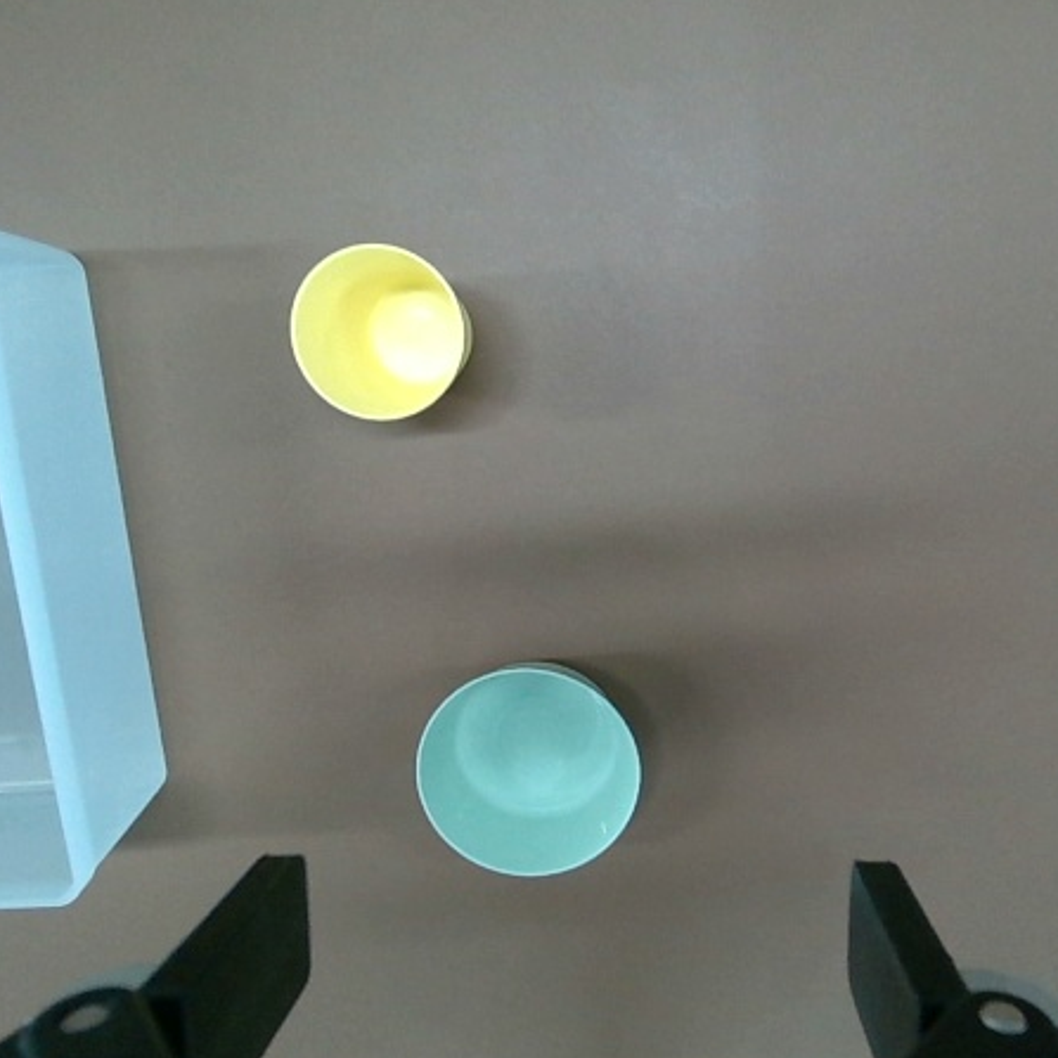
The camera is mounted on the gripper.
Which is it in the photo: is the mint-green bowl at (526, 753) up or down from the yellow cup?
down

Looking at this image, is the mint-green bowl at (526, 753) narrow enough for a gripper whose fingers open to 80 mm? Answer yes or no.
no

